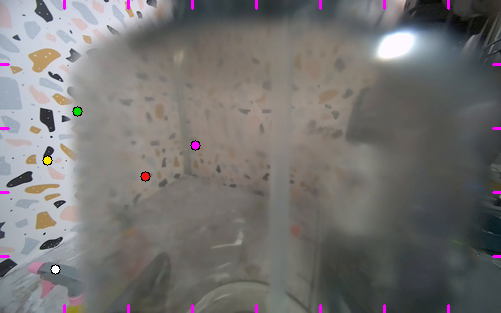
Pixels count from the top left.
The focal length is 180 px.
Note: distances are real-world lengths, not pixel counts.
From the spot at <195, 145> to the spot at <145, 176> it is 8 inches.
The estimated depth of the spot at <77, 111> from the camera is 21 inches.
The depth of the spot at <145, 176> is 23 inches.
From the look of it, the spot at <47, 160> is 20 inches from the camera.
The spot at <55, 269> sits 10 inches from the camera.
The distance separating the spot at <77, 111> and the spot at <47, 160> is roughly 6 inches.
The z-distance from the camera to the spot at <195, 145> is 27 inches.
